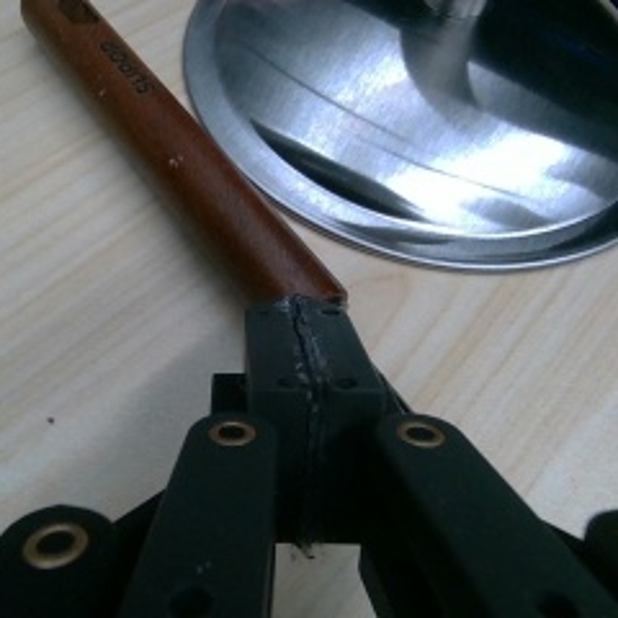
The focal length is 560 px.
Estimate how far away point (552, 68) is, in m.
0.163
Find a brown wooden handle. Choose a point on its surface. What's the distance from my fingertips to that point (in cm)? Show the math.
Where the fingertips would meet: pixel (289, 346), depth ≈ 11.4 cm
Brown wooden handle: pixel (178, 142), depth ≈ 11.4 cm
Ahead = object depth − fingertip depth = 11.4 − 11.4 = 0.0 cm
Right of the fingertips ≈ -2.3 cm
Down from the fingertips ≈ -4.1 cm
Straight-line distance = √(ahead² + right² + down²) = √(0.0² + (-2.3)² + (-4.1)²) = 4.7 cm
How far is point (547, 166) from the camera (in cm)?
14.6
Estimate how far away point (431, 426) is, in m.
0.073
